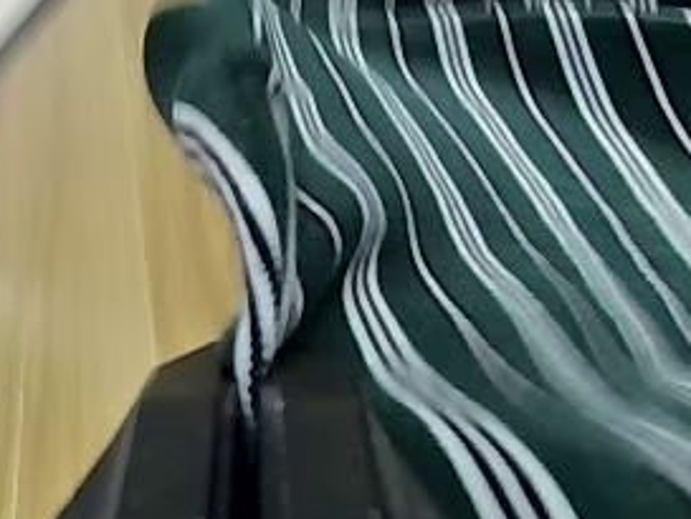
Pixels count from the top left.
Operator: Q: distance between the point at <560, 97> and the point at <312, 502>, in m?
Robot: 0.258
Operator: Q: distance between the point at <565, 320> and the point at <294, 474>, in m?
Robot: 0.190
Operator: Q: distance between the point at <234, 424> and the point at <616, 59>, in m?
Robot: 0.258
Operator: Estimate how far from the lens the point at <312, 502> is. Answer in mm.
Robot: 65
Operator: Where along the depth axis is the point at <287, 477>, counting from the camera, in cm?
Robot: 6.8
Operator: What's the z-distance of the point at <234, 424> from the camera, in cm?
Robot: 7.6
